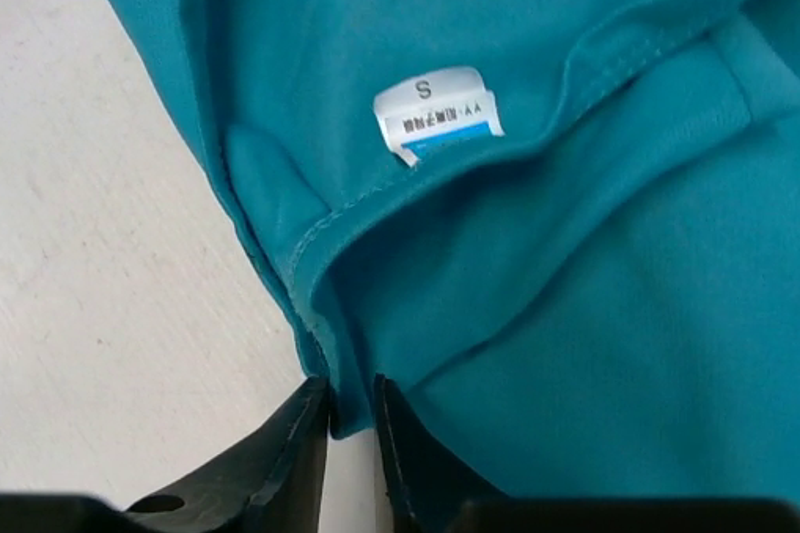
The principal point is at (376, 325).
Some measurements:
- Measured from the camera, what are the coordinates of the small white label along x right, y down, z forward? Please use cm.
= (1.6, -5.3, 15.0)
